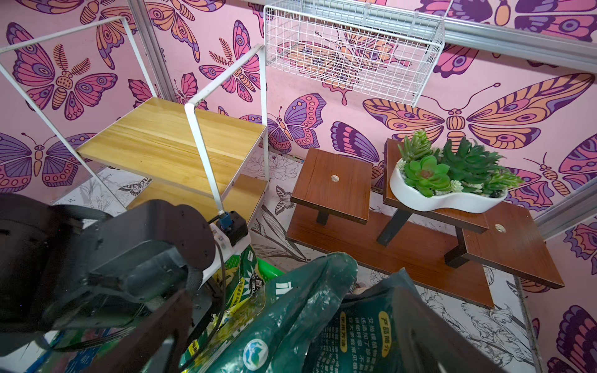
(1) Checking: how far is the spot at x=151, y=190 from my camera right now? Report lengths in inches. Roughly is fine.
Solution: 21 inches
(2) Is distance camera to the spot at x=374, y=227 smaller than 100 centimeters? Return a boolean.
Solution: true
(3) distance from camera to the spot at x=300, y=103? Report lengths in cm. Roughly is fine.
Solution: 61 centimeters
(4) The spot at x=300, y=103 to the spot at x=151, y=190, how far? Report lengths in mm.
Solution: 453 millimeters
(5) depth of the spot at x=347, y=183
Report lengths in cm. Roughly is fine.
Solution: 43 centimeters
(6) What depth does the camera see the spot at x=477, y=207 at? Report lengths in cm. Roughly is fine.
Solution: 31 centimeters
